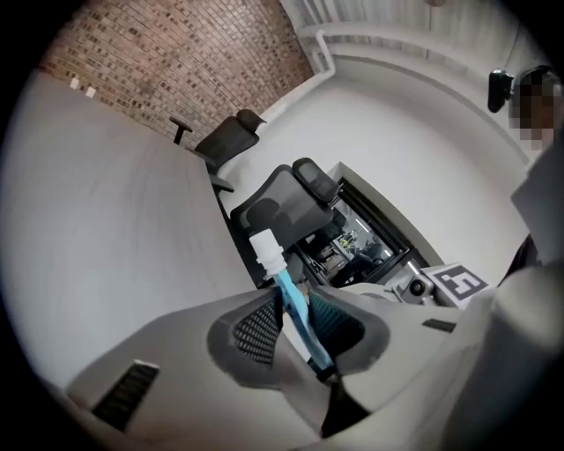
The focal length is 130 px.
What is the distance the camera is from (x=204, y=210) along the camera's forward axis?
26.6cm

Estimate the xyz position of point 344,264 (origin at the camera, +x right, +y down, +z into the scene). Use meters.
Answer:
(0.502, 0.431, 1.204)

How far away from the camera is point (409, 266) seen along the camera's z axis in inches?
35.24

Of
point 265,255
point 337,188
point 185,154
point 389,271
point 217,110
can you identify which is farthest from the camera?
point 217,110

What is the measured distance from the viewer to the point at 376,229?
1.084m

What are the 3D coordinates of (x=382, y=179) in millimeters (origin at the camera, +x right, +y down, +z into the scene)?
(697, -318, 883)

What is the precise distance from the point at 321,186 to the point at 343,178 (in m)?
0.547

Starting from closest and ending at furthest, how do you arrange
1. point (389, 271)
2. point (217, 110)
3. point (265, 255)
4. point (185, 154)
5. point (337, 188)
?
point (265, 255), point (185, 154), point (337, 188), point (389, 271), point (217, 110)

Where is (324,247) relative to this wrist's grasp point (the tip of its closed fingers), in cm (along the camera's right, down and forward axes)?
(32.4, 22.1, 121.0)

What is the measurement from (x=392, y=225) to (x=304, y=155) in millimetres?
1025

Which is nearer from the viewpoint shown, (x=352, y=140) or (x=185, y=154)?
(x=185, y=154)

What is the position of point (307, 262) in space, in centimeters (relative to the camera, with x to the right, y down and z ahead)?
(15.5, 42.1, 126.6)

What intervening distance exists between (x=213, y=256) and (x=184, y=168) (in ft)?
0.938

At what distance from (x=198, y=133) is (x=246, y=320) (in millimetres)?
1924

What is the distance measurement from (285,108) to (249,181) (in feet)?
2.994

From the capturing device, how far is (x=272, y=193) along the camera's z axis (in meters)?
0.862

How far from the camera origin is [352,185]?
116.8 centimetres

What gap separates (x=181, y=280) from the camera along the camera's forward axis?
0.430ft

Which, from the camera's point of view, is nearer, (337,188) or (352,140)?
(337,188)

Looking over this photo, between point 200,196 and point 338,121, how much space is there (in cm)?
144.5

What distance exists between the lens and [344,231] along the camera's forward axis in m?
1.259

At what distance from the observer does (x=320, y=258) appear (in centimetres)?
131.5

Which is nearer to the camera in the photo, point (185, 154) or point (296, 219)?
point (185, 154)

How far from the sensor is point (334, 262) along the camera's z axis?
1.251 meters

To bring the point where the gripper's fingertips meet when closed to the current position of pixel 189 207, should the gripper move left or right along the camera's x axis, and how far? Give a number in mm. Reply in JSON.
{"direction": "left", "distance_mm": 220}

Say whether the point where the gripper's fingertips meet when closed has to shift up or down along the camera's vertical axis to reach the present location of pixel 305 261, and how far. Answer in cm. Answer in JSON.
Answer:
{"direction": "down", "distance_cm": 35.3}

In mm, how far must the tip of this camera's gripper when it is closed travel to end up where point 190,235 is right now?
202
